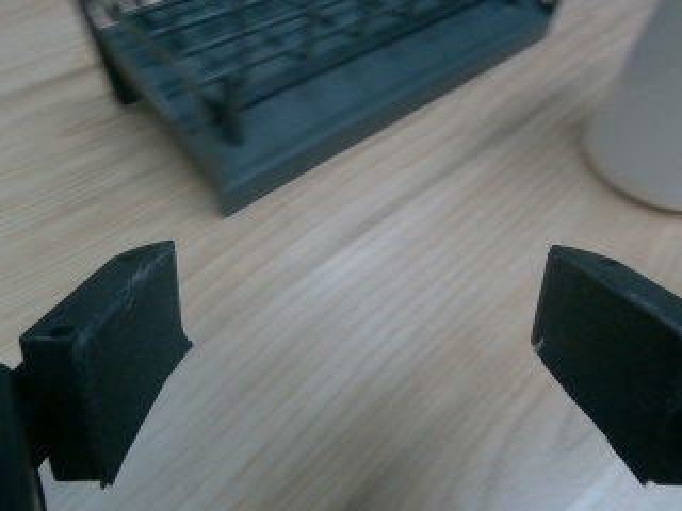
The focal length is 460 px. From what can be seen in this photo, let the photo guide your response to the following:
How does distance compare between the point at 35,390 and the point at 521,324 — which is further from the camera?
the point at 521,324

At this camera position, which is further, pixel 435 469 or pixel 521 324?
pixel 521 324

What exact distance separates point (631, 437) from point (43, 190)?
20.7cm

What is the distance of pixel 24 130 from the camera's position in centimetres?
20.3

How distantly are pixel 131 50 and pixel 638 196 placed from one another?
21.7 centimetres

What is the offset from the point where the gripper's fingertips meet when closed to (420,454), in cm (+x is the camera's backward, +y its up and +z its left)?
(-2.0, -5.0, -1.9)

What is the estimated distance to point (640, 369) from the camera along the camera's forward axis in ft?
0.247

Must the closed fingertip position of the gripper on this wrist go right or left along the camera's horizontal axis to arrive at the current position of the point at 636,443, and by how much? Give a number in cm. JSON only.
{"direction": "right", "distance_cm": 4.4}

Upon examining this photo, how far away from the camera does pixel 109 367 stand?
0.069 m

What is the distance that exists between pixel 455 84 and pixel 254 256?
14.1 cm

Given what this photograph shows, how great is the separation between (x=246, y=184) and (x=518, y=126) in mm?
137

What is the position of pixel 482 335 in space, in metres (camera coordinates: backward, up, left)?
(-0.158, -0.027, -0.047)

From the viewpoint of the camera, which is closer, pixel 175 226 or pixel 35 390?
pixel 35 390

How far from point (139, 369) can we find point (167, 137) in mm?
154

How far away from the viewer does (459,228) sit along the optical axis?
185mm

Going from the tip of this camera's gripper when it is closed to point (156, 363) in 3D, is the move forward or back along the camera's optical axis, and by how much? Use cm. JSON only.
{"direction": "back", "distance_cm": 2.9}

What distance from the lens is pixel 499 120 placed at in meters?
0.229

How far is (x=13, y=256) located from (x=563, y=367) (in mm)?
179

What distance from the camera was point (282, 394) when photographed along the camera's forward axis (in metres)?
0.141

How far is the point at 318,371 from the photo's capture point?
0.146 meters

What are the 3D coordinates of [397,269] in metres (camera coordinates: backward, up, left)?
(-0.172, -0.005, -0.020)

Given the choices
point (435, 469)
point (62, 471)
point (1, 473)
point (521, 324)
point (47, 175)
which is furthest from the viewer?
point (47, 175)

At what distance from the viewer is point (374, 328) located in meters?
0.157

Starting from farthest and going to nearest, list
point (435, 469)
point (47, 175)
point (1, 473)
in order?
point (47, 175)
point (435, 469)
point (1, 473)

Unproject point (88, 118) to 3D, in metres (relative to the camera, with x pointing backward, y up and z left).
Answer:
(-0.211, 0.065, 0.119)

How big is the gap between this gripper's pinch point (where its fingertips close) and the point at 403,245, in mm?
69

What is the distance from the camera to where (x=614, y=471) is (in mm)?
135
